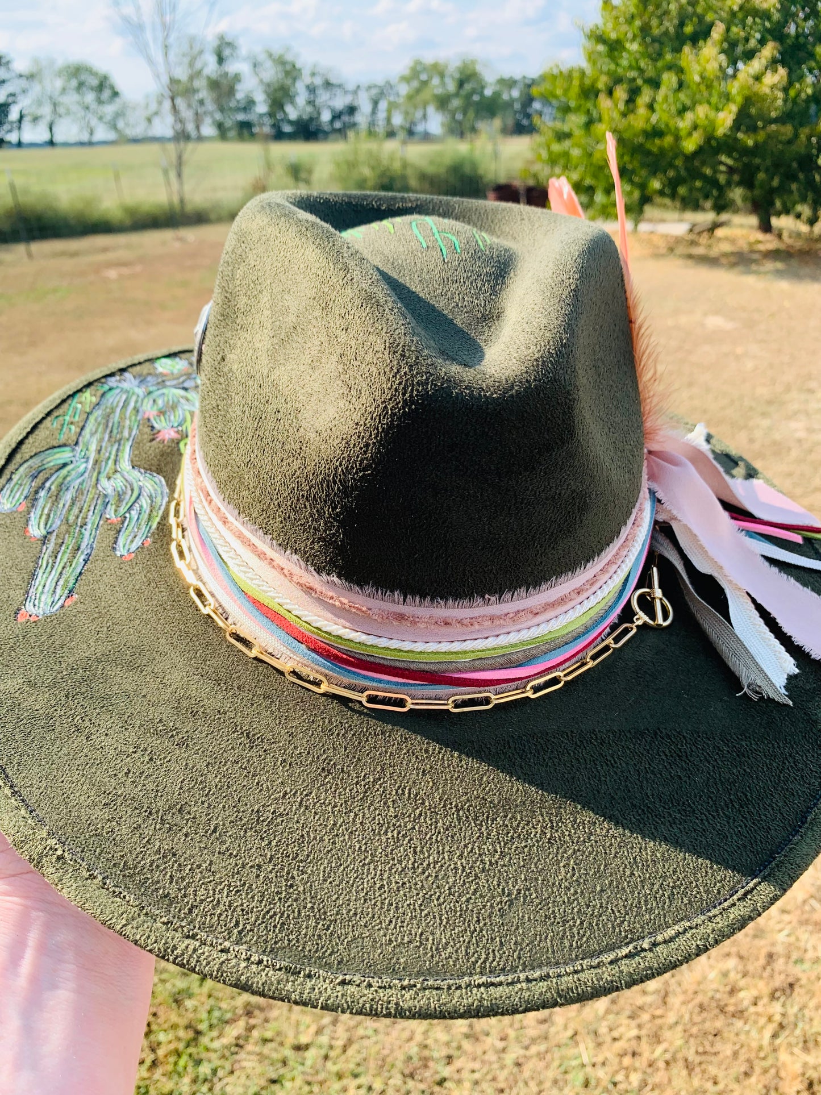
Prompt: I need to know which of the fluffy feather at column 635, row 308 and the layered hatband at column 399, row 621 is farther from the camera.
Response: The fluffy feather

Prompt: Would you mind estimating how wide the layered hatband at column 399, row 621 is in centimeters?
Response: 3.3 cm

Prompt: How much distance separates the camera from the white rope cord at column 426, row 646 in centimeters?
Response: 31.3 cm

